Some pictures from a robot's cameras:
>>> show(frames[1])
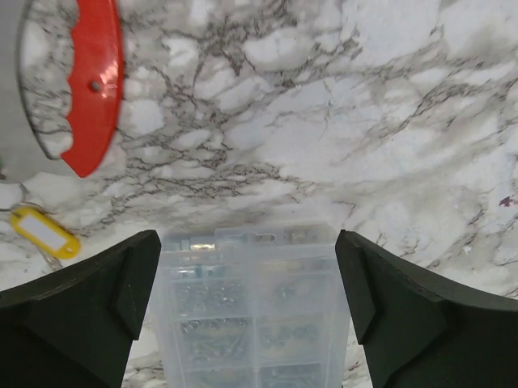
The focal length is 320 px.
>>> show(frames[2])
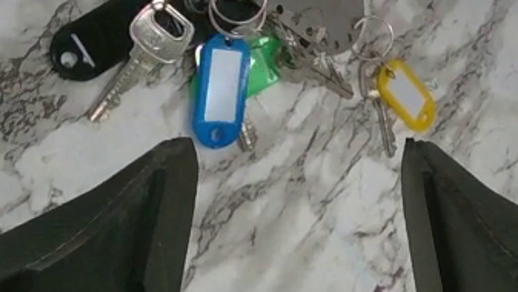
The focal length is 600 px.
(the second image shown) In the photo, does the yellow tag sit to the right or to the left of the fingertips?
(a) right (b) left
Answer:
(a)
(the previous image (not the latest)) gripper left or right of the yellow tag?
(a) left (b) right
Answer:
(b)
